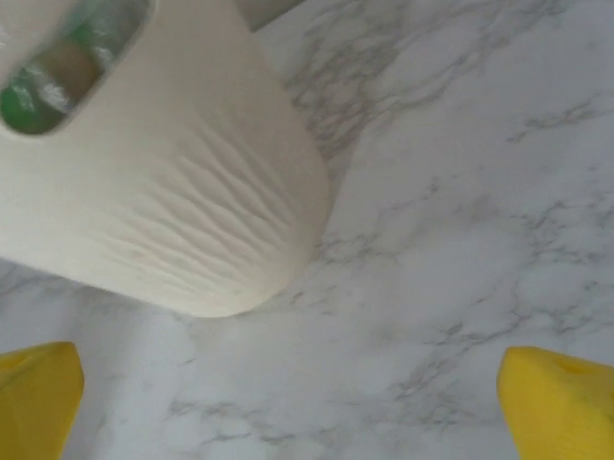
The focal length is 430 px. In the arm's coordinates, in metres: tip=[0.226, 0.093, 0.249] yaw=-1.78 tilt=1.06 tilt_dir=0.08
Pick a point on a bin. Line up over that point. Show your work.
Bin: pixel (159, 188)
Spot straight below the gripper: (461, 436)
Error right in the picture: about -0.108 m
Error up in the picture: about 0.113 m
Picture right, in the arm's axes = (cos(yaw), sin(yaw)) = (cos(-1.78), sin(-1.78)) = (-0.208, -0.978)
Picture up, in the arm's axes = (-sin(yaw), cos(yaw)) = (0.978, -0.208)
Move = error right * picture right + error up * picture up = -0.108 * (-0.208, -0.978) + 0.113 * (0.978, -0.208) = (0.133, 0.082) m
Goal = tip + move = (0.226, 0.093) + (0.133, 0.082) = (0.359, 0.175) m
Length of the move = sqrt(0.133^2 + 0.082^2) = 0.156 m
Lined up before the move (within 0.02 m)? 0.156 >= 0.02, so no
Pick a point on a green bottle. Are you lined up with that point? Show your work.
Green bottle: pixel (20, 103)
Spot straight below the gripper: (461, 436)
Error right in the picture: about -0.102 m
Error up in the picture: about 0.101 m
Picture right, in the arm's axes = (cos(yaw), sin(yaw)) = (cos(-1.78), sin(-1.78)) = (-0.208, -0.978)
Picture up, in the arm's axes = (-sin(yaw), cos(yaw)) = (0.978, -0.208)
Move = error right * picture right + error up * picture up = -0.102 * (-0.208, -0.978) + 0.101 * (0.978, -0.208) = (0.120, 0.079) m
Goal = tip + move = (0.226, 0.093) + (0.120, 0.079) = (0.346, 0.172) m
Length of the move = sqrt(0.120^2 + 0.079^2) = 0.144 m
Lined up (within 0.02 m)? 0.144 >= 0.02, so no
